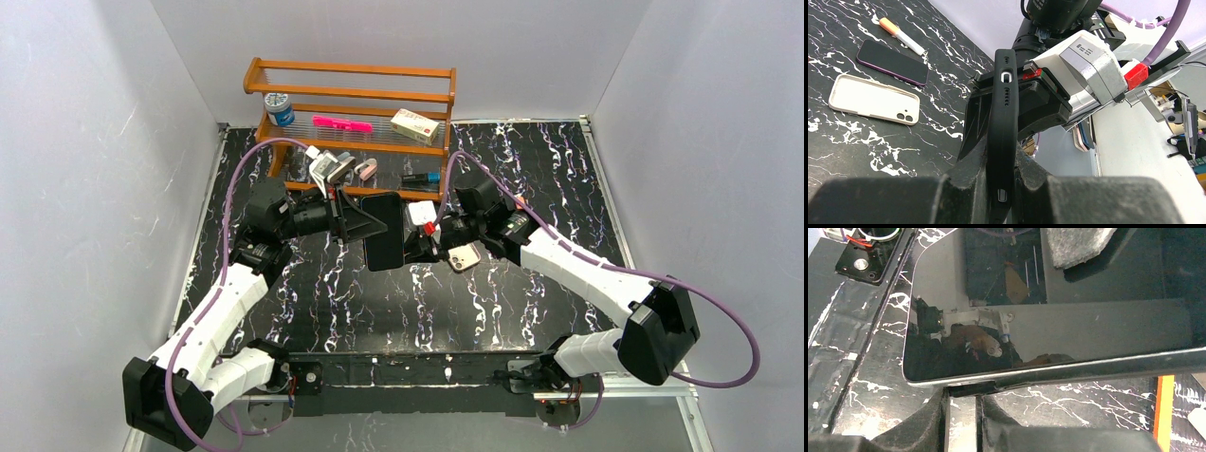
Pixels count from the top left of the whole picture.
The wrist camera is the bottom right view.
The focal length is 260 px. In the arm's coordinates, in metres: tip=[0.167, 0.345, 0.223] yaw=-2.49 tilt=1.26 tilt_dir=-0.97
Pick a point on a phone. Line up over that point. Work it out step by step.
Phone: pixel (1059, 333)
Where the gripper would land: (963, 390)
Error right in the image ≈ 0.015 m
Error up in the image ≈ -0.007 m (as if seen from straight overhead; perspective puts the point's pixel above the landing spot)
Image right, in the arm's axes = (cos(yaw), sin(yaw)) = (cos(-2.49), sin(-2.49)) = (-0.795, -0.606)
Image up, in the arm's axes = (-sin(yaw), cos(yaw)) = (0.606, -0.795)
Move = error right × image right + error up × image up = 0.015 × (-0.795, -0.606) + (-0.007) × (0.606, -0.795) = (-0.016, -0.004) m
Goal = tip + move = (0.167, 0.345) + (-0.016, -0.004) = (0.151, 0.341) m
Length of the move = √((-0.016)² + (-0.004)²) = 0.016 m
Already lined up (within 0.02 m)? 0.016 < 0.02, so yes
